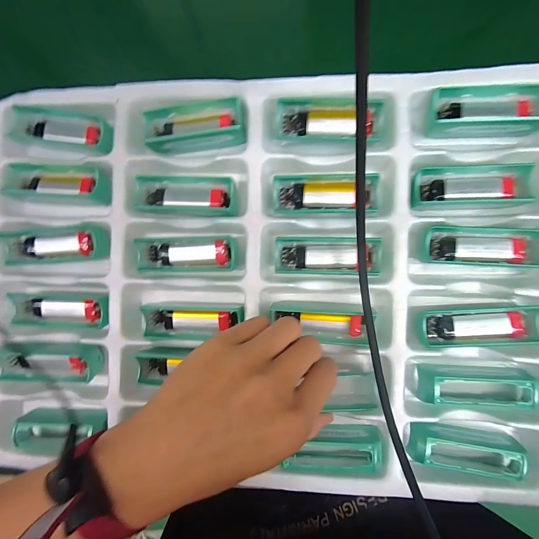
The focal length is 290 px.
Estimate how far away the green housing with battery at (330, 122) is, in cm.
22.5
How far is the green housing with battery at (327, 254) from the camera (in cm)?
22.9
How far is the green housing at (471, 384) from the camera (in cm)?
22.2
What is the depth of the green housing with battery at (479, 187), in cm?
21.9
